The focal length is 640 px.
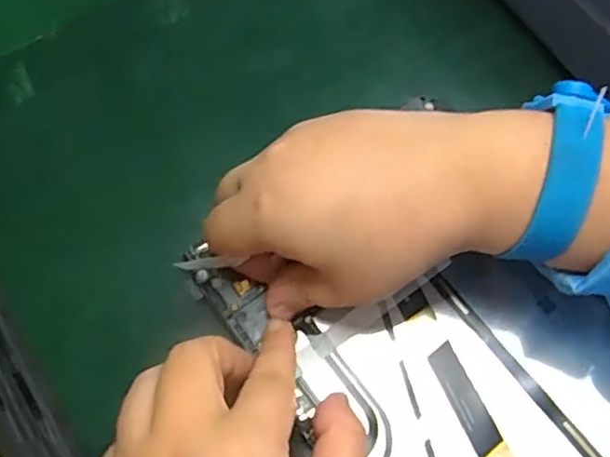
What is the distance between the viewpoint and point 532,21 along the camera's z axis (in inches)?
14.25

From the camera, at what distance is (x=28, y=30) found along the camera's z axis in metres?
0.387

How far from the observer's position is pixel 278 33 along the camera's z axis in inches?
14.90

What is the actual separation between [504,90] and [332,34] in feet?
0.353

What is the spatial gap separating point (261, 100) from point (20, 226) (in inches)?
5.48

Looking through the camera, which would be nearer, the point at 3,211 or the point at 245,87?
the point at 3,211

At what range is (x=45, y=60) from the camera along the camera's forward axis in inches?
14.76

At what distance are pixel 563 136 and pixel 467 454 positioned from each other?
13.6cm

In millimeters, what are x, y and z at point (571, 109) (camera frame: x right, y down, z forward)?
(104, -47, 236)

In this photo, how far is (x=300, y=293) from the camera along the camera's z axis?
277mm

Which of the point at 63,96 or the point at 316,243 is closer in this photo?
the point at 316,243

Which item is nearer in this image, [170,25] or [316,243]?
[316,243]

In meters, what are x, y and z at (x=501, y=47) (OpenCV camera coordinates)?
(0.118, -0.110, 0.363)

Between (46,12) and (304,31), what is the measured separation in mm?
159

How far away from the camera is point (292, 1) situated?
386 mm

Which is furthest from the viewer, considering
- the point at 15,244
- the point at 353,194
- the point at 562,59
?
the point at 562,59

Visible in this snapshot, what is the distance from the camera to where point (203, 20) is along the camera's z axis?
382 millimetres

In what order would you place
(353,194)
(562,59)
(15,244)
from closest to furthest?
(353,194)
(15,244)
(562,59)

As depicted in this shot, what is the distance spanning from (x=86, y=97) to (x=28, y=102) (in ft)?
0.103

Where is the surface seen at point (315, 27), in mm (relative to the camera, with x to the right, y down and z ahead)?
(7, -125, 379)

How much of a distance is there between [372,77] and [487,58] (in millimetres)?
69

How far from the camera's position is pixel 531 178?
0.731ft

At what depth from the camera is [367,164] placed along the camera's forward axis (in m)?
0.235
